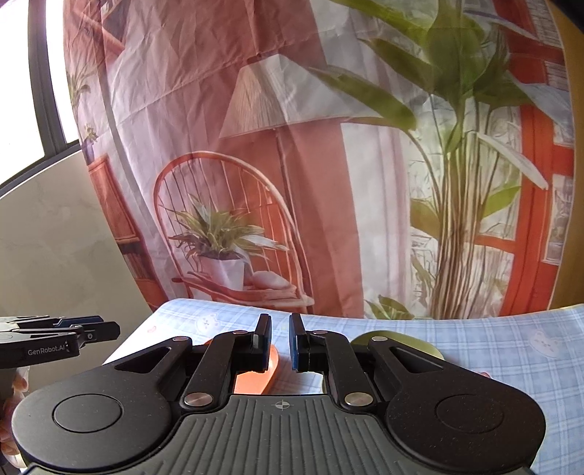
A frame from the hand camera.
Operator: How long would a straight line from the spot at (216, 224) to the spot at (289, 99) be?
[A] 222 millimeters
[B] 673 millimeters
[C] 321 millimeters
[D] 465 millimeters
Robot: C
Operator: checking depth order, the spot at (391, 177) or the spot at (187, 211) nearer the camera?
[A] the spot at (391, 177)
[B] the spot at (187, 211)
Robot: A
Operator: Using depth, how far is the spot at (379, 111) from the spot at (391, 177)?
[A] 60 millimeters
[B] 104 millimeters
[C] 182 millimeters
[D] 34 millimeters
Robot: B
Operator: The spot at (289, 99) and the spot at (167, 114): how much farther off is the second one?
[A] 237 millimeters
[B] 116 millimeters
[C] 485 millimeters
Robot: B
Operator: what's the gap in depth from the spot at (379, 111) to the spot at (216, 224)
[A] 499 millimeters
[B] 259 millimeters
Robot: B
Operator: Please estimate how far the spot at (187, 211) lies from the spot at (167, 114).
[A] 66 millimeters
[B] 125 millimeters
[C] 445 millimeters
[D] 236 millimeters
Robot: D
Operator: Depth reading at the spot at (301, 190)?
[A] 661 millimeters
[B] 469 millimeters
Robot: B
